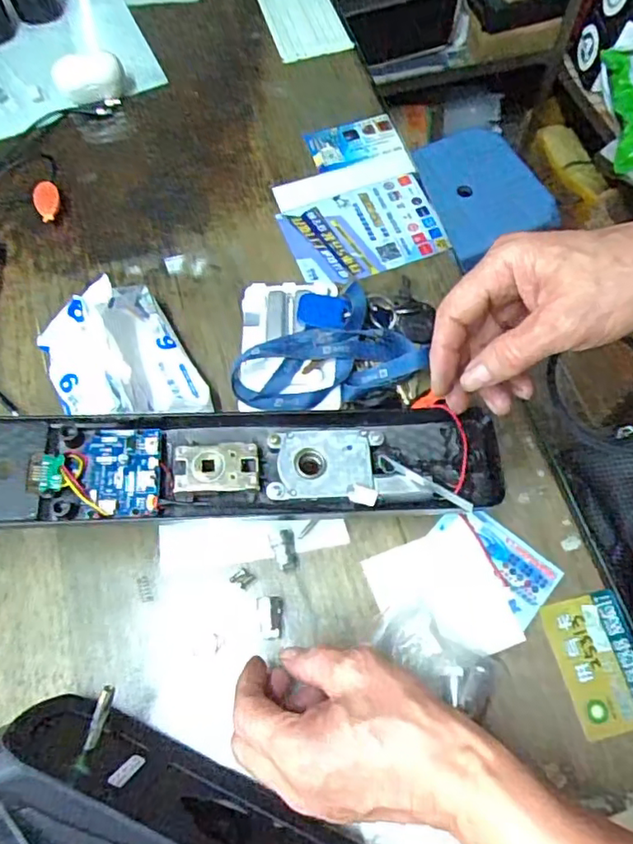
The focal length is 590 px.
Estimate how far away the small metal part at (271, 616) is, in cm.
39.9
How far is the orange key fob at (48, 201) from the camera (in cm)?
55.2
